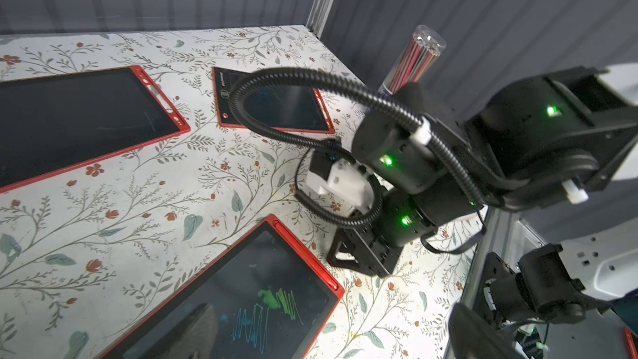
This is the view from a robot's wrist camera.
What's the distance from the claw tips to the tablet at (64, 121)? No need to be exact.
about 40 centimetres
